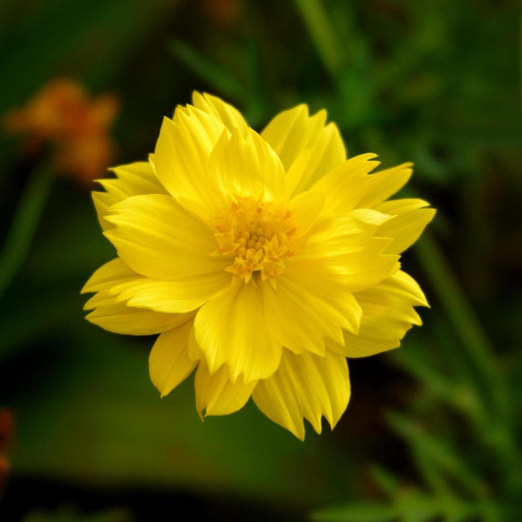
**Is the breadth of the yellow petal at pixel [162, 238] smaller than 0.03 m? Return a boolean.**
true

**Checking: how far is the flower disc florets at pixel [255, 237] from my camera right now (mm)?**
Close to 152 mm.

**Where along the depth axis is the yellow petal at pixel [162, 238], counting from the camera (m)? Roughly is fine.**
0.15 m.

